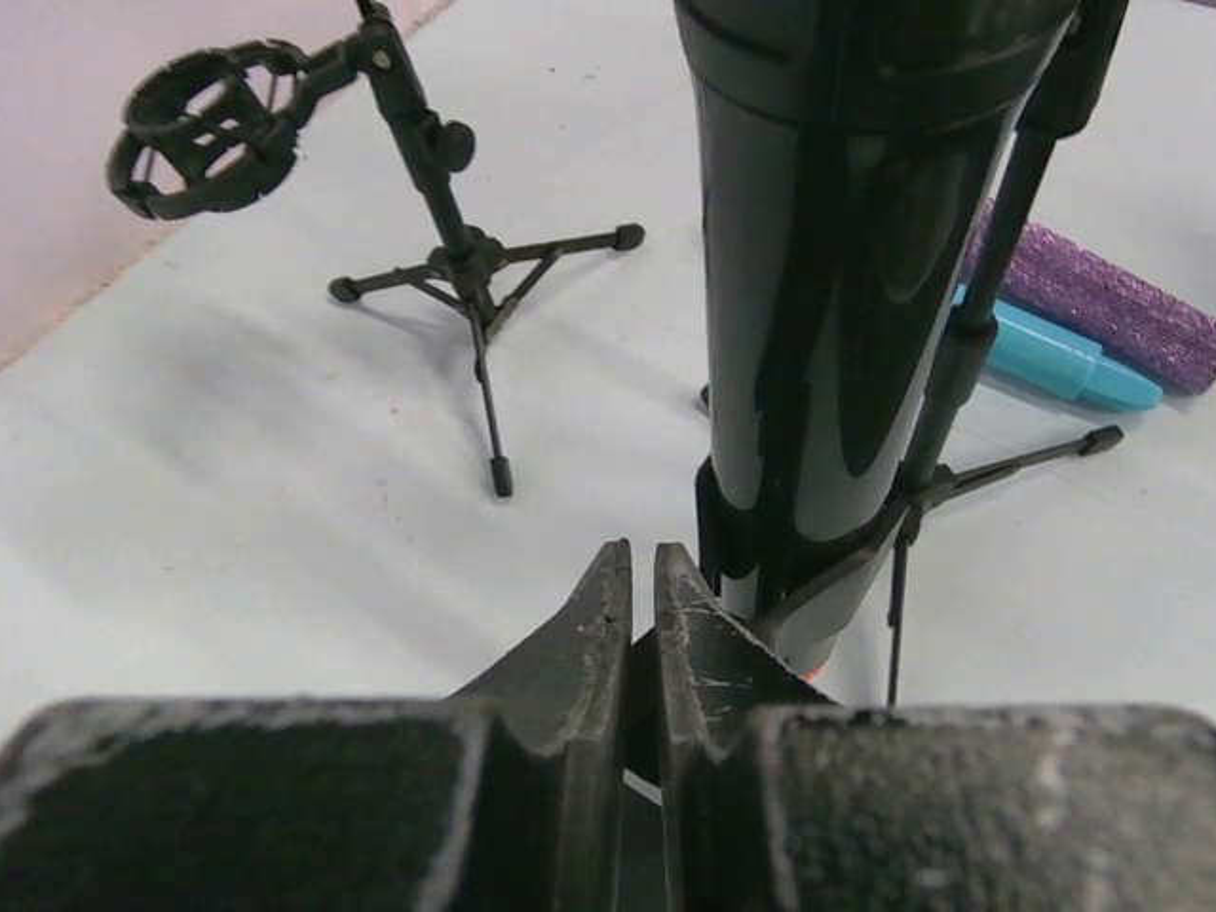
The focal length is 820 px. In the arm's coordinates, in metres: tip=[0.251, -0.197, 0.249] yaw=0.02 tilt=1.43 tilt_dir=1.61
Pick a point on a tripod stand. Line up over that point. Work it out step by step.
Tripod stand: pixel (234, 124)
Going straight down, the gripper lands at: (712, 792)
Error right in the image: about -0.176 m
Error up in the image: about 0.229 m
Image right, in the arm's axes = (cos(yaw), sin(yaw)) = (cos(0.02), sin(0.02)) = (1.000, 0.020)
Image up, in the arm's axes = (-sin(yaw), cos(yaw)) = (-0.020, 1.000)
Move = error right * image right + error up * image up = -0.176 * (1.000, 0.020) + 0.229 * (-0.020, 1.000) = (-0.181, 0.225) m
Target = tip + move = (0.251, -0.197) + (-0.181, 0.225) = (0.070, 0.028) m
Distance to move = sqrt((-0.181)^2 + 0.225^2) = 0.289 m
Lined up before the move (within 0.02 m)? 0.289 >= 0.02, so no
